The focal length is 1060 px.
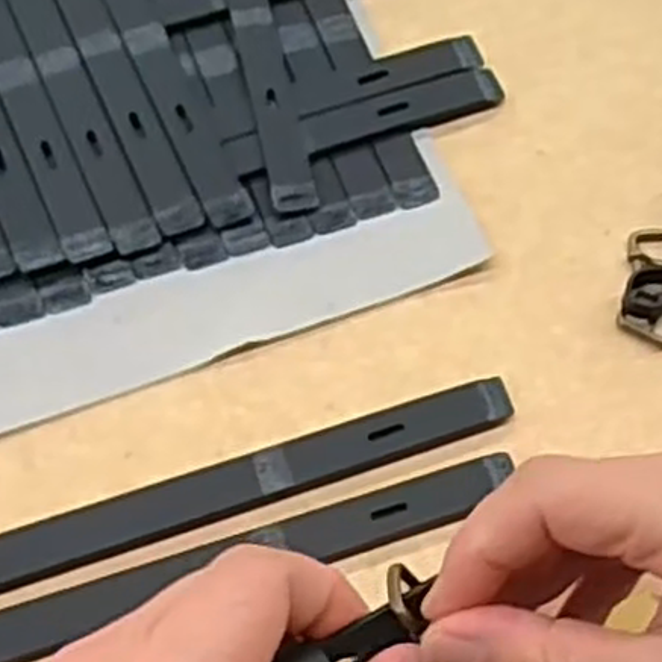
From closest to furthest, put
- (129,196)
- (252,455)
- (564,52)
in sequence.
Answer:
(252,455) < (129,196) < (564,52)

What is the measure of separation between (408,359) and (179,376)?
77mm

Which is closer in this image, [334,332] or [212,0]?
[334,332]

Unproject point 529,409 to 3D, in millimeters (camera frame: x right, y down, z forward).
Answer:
(68, 27, 355)

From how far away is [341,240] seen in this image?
39.0cm

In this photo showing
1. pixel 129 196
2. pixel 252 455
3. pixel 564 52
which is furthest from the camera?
pixel 564 52

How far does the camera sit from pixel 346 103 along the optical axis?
41.3 cm

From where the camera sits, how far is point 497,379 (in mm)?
358

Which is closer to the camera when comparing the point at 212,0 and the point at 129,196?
the point at 129,196

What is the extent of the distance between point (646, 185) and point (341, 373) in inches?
5.47

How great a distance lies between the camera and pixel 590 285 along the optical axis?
14.90 inches

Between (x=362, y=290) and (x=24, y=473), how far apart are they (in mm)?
127

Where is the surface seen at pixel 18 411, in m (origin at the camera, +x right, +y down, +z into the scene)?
(-0.100, 0.027, 0.361)

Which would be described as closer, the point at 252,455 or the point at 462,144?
the point at 252,455

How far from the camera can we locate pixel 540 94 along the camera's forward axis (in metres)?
0.42

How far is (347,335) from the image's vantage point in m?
0.37

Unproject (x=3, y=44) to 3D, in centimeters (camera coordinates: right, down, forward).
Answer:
(-11.7, -10.2, 42.3)

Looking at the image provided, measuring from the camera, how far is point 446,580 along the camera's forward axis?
0.822 ft

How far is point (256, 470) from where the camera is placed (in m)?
0.34

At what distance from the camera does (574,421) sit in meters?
0.35

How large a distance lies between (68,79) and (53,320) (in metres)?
0.10

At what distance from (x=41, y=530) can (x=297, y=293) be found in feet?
0.38

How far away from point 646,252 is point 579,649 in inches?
7.36
